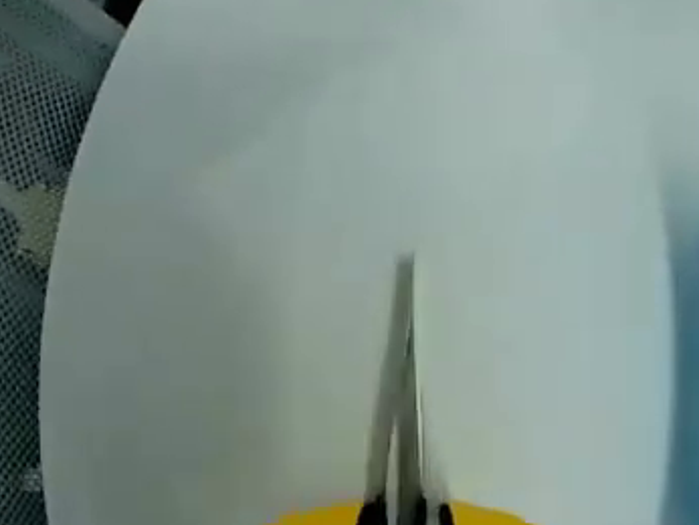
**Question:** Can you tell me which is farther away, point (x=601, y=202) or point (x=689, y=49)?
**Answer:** point (x=689, y=49)

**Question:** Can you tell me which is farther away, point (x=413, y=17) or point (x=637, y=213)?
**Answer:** point (x=413, y=17)

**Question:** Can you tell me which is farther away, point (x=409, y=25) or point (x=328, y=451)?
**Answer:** point (x=409, y=25)

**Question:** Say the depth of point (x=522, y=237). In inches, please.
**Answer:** 5.5

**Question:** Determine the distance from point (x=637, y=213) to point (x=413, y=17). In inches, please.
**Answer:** 5.1

